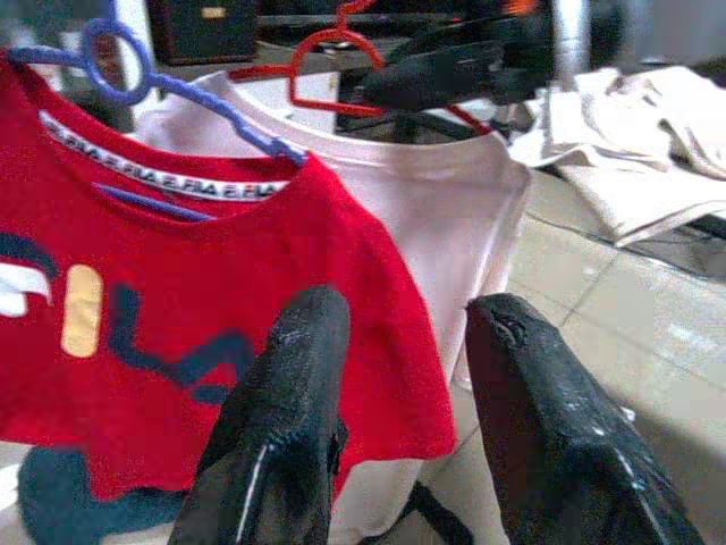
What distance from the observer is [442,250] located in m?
0.383

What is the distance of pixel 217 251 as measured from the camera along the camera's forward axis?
0.293 meters

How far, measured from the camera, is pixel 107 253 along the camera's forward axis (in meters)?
0.309

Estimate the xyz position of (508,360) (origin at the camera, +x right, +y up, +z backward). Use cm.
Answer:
(2.3, -1.4, -7.4)

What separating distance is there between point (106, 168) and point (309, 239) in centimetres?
13.6

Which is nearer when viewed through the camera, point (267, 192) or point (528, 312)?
point (528, 312)

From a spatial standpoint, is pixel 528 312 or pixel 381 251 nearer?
pixel 528 312

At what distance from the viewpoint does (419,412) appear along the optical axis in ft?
1.010

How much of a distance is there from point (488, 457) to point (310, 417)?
0.133ft

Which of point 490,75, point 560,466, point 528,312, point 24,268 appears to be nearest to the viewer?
point 560,466

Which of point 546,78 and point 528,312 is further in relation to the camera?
point 546,78

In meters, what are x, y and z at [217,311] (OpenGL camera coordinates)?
(-0.103, -0.028, -0.317)

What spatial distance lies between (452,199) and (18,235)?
31.2 centimetres

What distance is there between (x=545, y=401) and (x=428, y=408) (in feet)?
0.828

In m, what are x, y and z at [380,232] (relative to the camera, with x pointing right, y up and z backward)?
(0.008, 0.023, -0.269)

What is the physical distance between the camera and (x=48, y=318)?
0.347 meters

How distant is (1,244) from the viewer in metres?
0.318

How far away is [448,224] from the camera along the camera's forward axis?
1.231 ft

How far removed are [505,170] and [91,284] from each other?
0.312 m

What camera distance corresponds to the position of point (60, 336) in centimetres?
35.1

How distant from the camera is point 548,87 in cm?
25.6

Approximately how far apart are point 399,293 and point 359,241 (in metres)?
0.040

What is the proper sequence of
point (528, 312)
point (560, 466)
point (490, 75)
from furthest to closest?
1. point (490, 75)
2. point (528, 312)
3. point (560, 466)
